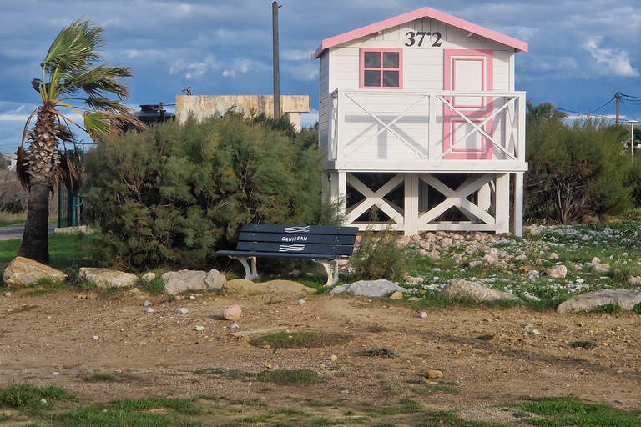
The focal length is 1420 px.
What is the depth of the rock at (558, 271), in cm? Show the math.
Edges: (548, 272), (567, 272)
True span: about 26.9 cm
Apparent span = 567 - 548 = 19 px
Distance = focal length * true span / apparent span = 1420 * 26.9 / 19 = 2010.4 cm
